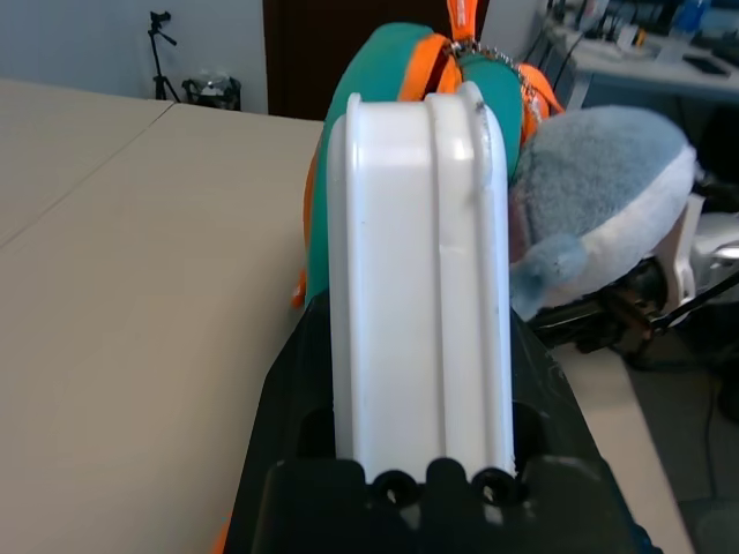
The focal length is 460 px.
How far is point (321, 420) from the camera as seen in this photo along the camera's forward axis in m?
0.07

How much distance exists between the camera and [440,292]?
6.8 cm

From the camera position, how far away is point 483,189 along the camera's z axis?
0.07 meters

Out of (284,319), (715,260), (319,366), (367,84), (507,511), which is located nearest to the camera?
(507,511)

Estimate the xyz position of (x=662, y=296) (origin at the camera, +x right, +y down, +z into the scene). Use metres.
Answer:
(0.173, 0.010, 0.268)

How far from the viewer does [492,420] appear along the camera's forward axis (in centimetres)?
6.7

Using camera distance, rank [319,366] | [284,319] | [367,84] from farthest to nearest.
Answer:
[284,319], [367,84], [319,366]

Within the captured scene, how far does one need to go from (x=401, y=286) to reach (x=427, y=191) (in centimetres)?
1.5

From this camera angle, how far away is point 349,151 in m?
0.07

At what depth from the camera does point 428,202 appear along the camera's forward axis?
68 millimetres

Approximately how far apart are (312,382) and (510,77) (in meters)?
0.17

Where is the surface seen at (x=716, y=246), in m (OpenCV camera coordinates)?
(0.207, -0.020, 0.270)

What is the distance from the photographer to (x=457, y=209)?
0.07 m

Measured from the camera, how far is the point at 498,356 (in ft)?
0.22

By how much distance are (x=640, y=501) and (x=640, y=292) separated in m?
0.17

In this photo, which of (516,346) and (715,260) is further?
(715,260)

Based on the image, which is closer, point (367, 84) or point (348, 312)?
point (348, 312)

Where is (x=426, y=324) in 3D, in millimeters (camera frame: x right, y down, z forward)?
(8, 7, 68)

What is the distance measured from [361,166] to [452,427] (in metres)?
0.04

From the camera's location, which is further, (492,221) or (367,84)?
(367,84)

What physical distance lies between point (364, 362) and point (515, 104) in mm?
163

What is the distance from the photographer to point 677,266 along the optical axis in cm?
26.1

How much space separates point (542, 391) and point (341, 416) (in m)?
0.03
